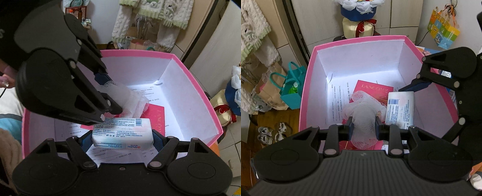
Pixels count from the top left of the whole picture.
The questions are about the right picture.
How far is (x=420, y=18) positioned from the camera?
2.669ft

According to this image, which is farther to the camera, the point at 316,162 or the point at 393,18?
the point at 393,18

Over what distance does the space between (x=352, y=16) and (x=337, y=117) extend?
0.513 metres

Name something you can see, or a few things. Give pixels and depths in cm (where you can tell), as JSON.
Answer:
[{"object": "teal bag", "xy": [292, 90]}, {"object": "pink box", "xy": [307, 84], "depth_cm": 15.7}, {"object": "white mesh puff", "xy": [361, 119]}]

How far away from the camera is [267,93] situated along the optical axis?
0.627 meters

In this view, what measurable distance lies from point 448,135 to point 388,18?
3.123ft

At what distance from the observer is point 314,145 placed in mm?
71

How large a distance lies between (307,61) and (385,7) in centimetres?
70.7

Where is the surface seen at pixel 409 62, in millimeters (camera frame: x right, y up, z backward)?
(104, 67, -228)

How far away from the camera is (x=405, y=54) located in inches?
9.23

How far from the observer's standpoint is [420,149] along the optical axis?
0.187 feet

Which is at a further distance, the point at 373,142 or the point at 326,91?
the point at 326,91

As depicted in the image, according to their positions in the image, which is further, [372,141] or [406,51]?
[406,51]

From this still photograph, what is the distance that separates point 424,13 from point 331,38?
0.884 m

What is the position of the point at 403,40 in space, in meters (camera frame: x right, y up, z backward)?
(0.093, 0.118, -0.223)

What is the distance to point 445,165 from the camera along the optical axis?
0.039m

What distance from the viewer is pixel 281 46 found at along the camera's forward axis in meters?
0.741

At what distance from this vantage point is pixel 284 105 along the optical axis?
79.5 cm
